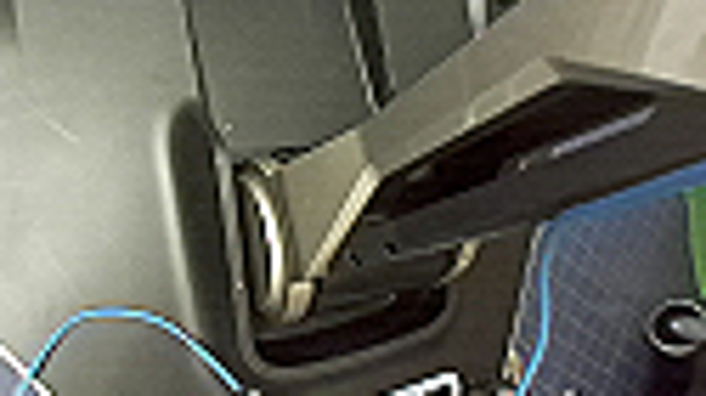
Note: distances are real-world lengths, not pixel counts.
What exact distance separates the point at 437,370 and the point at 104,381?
0.968 ft

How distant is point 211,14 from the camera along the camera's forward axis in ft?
1.510

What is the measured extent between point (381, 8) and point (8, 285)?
1.332 feet

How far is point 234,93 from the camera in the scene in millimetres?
454

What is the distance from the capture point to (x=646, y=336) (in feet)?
4.201

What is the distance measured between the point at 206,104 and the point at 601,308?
1.093 metres

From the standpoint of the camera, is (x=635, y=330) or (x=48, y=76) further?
(x=635, y=330)

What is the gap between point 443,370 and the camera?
0.487 m

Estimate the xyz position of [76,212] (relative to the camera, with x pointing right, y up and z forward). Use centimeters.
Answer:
(-19.6, -1.0, 34.7)

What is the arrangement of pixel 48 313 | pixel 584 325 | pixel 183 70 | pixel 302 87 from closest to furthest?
pixel 48 313 < pixel 183 70 < pixel 302 87 < pixel 584 325

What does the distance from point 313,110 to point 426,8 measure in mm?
170

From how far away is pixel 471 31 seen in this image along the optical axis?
1.876ft

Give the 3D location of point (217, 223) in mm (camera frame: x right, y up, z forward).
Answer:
(-101, -19, 370)

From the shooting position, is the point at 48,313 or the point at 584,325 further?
the point at 584,325

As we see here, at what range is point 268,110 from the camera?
0.467m

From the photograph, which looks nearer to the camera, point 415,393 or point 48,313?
point 48,313

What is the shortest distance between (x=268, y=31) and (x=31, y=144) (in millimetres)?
237

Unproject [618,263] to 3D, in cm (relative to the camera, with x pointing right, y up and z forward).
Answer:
(62.9, -15.6, 123.7)

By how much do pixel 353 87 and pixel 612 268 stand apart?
3.201 ft

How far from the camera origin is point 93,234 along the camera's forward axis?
350 millimetres

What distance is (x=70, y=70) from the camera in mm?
361

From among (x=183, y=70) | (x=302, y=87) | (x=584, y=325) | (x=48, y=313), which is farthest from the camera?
(x=584, y=325)

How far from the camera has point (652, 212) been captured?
4.271ft
